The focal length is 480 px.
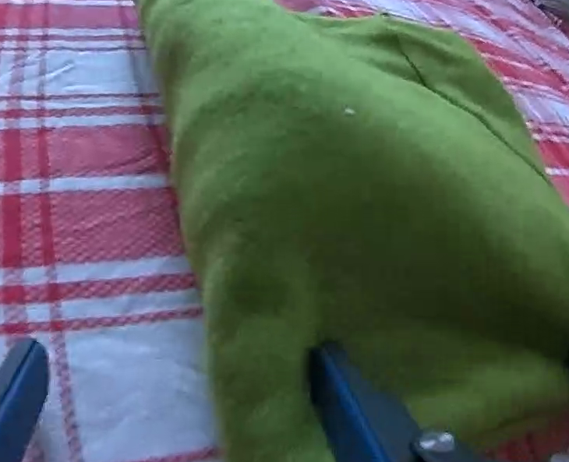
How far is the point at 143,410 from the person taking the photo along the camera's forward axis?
4.62 inches

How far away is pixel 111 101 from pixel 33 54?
5.7cm

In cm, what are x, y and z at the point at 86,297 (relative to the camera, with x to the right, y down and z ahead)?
(-5.8, 2.0, 13.4)

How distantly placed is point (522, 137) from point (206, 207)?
18.7 cm

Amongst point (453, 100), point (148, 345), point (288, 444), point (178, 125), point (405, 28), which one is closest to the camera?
point (288, 444)

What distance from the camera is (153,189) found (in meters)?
0.173

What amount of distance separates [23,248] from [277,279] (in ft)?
0.268

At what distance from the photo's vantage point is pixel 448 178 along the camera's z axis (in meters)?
0.138

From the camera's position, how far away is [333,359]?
4.33 inches

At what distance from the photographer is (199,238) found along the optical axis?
0.130m

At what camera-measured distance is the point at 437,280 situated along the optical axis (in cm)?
13.4

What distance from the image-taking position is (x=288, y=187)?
0.123 metres

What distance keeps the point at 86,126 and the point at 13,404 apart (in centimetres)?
13.4

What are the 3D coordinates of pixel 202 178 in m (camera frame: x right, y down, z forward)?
(-0.023, -0.015, 0.133)

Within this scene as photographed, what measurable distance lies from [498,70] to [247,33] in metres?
0.397

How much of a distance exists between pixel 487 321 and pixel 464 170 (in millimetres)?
47

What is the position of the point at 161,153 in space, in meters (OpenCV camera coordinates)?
(-0.050, -0.032, 0.189)

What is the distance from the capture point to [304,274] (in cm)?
12.1

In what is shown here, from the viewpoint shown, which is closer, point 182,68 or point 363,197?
point 363,197

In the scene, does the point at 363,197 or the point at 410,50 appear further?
the point at 410,50

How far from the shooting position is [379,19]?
0.281 metres

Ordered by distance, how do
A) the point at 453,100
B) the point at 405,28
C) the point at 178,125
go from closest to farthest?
the point at 178,125, the point at 453,100, the point at 405,28

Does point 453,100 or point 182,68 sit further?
point 453,100
